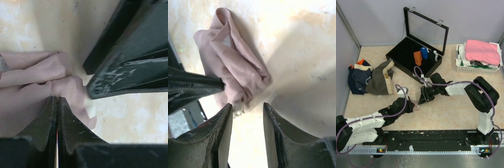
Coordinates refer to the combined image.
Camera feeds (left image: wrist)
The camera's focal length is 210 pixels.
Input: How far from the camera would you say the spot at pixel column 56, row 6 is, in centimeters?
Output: 17.9 centimeters
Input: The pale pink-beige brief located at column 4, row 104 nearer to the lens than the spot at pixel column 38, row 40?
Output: yes
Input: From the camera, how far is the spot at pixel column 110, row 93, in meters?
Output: 0.155 meters
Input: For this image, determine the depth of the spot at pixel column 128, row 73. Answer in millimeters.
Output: 146 millimeters
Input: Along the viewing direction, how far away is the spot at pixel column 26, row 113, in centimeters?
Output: 13.9 centimeters
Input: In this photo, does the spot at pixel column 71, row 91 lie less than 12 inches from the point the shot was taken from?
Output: yes
